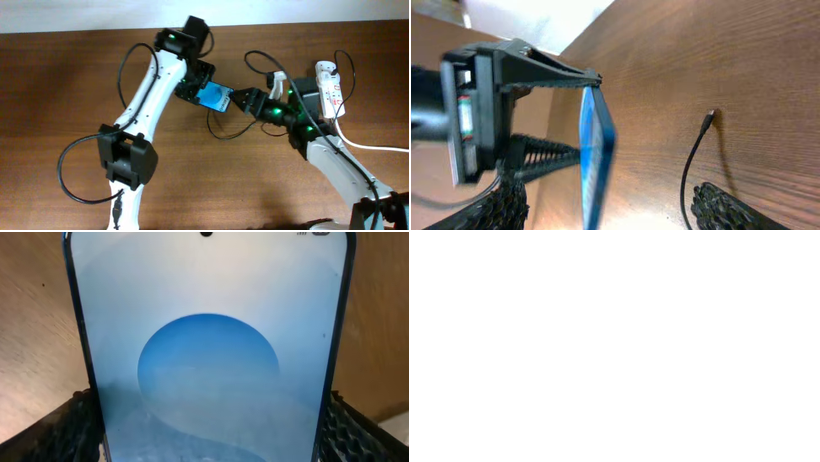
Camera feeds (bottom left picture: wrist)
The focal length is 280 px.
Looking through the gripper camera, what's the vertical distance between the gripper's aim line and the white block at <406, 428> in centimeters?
Relative to where the jaws point in the wrist view, the white block at <406, 428> is 26.5 centimetres down.
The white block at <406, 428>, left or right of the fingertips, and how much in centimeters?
The left/right displacement of the white block at <406, 428> relative to the tool tip is 28.7 centimetres right.
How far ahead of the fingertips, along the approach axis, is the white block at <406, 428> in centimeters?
Along where the gripper points, the separation between its tips and the white block at <406, 428> is 21.9 centimetres.
